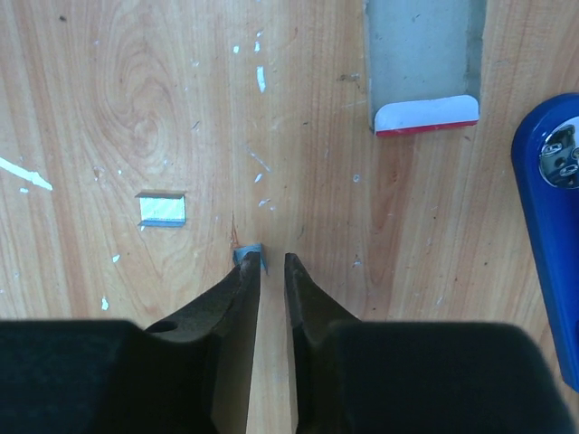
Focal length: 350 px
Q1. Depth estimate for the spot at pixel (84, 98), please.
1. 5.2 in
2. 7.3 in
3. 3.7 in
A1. 1

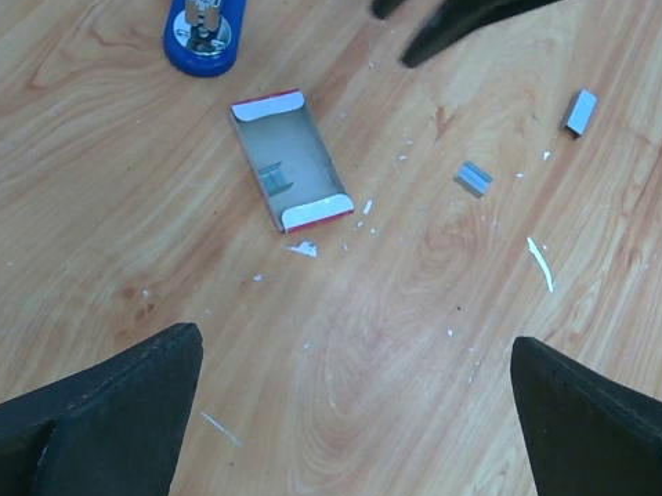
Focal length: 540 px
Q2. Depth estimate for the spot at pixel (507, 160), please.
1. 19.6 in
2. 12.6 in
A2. 2

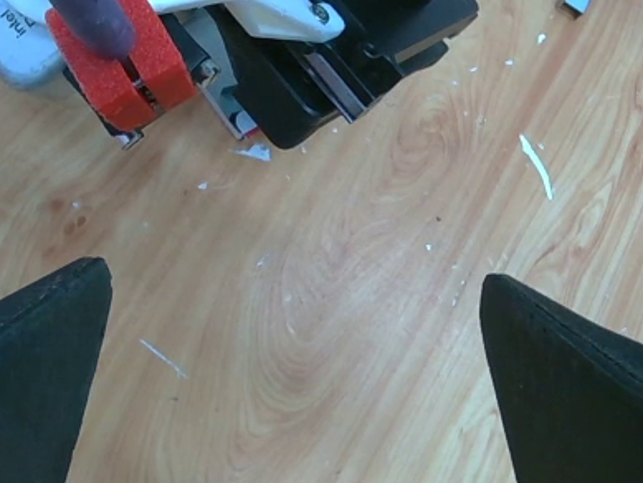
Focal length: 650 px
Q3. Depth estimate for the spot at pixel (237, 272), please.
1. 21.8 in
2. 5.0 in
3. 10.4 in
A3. 3

